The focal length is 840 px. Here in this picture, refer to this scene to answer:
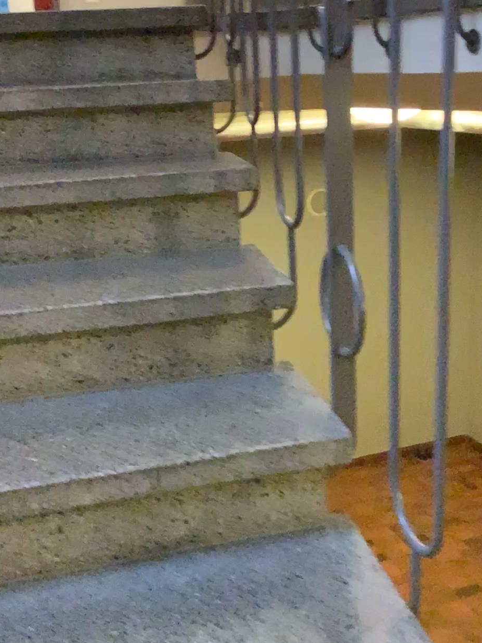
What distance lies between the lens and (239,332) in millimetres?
1522

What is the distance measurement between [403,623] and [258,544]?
279 millimetres

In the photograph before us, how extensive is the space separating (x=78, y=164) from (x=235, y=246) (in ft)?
1.45

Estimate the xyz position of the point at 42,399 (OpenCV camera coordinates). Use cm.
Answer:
(-34, 13, 145)

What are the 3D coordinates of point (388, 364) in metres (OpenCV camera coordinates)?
(0.21, 0.06, 1.21)

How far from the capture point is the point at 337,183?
4.08ft

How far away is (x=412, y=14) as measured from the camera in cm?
197

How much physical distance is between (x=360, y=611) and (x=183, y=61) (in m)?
1.48

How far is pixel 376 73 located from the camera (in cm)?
223

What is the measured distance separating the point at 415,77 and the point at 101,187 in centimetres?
85

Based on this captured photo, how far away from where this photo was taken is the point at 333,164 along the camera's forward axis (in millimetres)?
1239

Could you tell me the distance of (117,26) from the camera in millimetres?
2180

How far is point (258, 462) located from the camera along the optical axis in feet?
4.07

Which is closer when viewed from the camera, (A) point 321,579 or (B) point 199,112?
(A) point 321,579

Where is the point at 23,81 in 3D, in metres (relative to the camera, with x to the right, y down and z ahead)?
(-0.52, -0.58, 2.02)

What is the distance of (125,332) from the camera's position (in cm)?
148

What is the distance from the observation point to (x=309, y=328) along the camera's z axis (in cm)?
155

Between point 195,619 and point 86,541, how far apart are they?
0.75 ft

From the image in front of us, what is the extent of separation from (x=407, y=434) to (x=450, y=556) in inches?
16.3

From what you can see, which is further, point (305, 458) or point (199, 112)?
point (199, 112)
